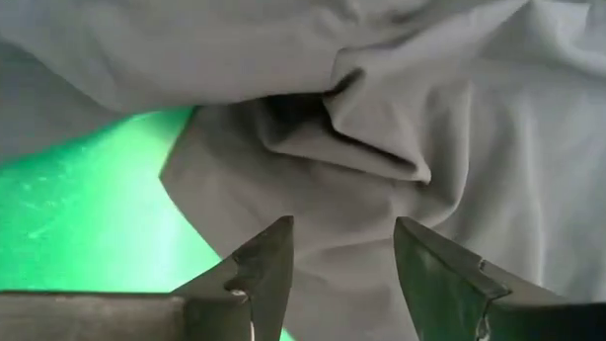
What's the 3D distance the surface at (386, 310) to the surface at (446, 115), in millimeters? 129 millimeters
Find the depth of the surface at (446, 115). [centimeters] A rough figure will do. 21 centimeters
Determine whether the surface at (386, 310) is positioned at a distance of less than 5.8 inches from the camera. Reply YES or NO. NO
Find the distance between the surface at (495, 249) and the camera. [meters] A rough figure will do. 0.21 meters
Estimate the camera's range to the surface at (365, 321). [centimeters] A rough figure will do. 19 centimeters
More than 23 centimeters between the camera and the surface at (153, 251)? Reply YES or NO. NO
